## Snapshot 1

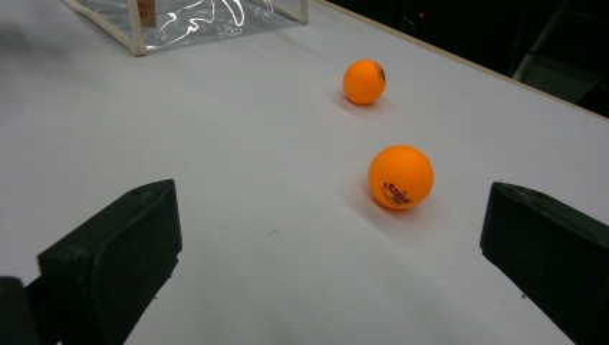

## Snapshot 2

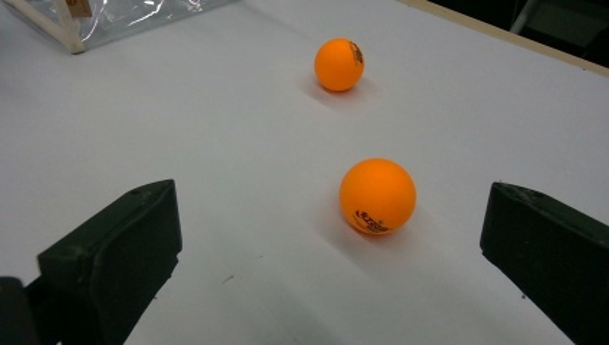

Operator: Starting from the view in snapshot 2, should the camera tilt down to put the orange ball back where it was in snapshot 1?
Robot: No
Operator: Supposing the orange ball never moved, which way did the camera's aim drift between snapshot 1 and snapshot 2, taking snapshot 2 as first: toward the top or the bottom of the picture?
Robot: The top
